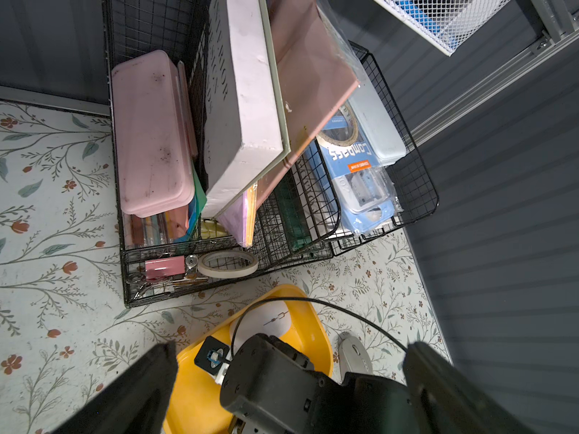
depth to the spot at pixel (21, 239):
30 cm
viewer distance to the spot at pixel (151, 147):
29 cm
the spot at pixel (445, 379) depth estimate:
7 cm
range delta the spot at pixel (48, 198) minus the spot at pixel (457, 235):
-35 cm
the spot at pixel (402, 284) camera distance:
65 cm
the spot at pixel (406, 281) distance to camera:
65 cm
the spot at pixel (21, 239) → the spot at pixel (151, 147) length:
20 cm
